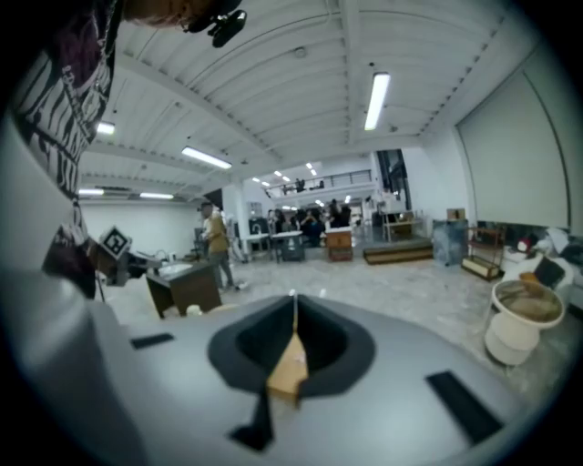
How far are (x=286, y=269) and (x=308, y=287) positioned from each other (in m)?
1.042

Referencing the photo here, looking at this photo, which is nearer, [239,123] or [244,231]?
[239,123]

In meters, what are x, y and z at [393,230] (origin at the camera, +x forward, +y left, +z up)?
(3.858, -3.164, -0.043)

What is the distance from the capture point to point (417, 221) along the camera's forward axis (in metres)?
3.055

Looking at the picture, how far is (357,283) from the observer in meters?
1.954

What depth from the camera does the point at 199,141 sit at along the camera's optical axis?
2.082 meters

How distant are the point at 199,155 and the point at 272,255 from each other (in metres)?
3.215

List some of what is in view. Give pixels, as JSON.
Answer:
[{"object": "table", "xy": [290, 364]}]

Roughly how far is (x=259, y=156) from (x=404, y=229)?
15.900 feet

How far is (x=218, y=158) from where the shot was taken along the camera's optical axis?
2.445 m

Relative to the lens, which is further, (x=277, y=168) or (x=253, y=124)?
(x=277, y=168)

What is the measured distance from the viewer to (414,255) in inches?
91.32

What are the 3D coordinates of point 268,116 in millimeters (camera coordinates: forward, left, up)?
(1876, 463, 1901)

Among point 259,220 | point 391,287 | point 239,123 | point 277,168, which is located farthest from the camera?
point 259,220

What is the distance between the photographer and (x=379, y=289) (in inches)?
64.59

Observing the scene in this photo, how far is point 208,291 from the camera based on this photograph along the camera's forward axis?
3.674 feet

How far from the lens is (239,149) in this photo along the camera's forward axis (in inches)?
108.21

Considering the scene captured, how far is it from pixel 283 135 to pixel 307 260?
303.5 cm
